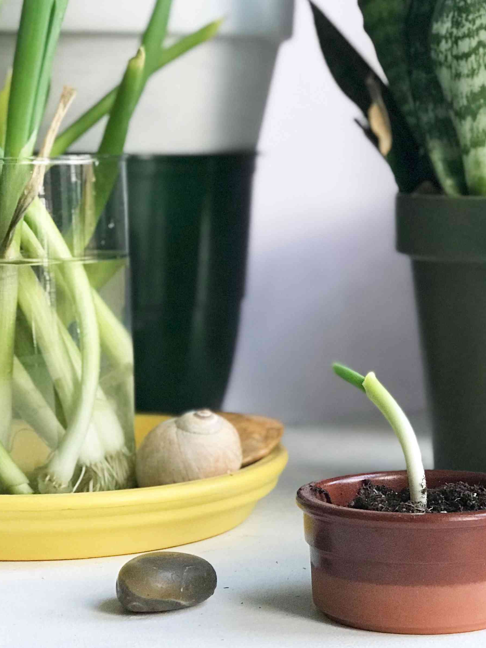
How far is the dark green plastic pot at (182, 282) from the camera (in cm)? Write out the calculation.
Opposite edges: (190, 154), (198, 408)
Physical size ≈ 12.2 cm
Size in pixels = √((198 - 190)² + (408 - 154)²) = 254 px
Focal length ≈ 2400 px
Distance from the camera = focal length × physical size / size in pixels = 2400 × 12.2 / 254 = 115.3 cm
